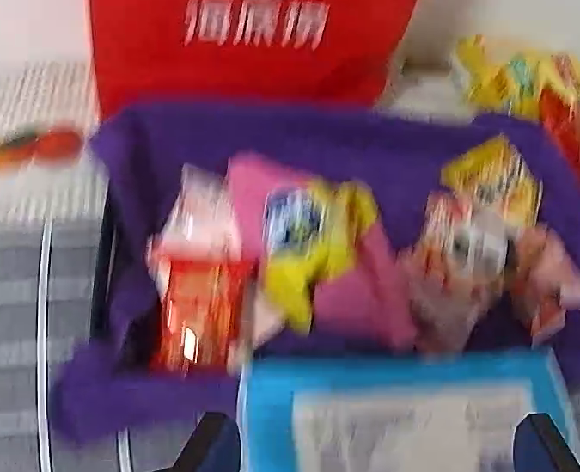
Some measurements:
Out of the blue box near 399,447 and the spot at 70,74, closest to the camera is the blue box near 399,447.
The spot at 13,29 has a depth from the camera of 40 cm.
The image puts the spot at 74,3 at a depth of 40 cm.
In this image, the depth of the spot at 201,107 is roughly 36 cm.
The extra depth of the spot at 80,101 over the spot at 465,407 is 19 cm.
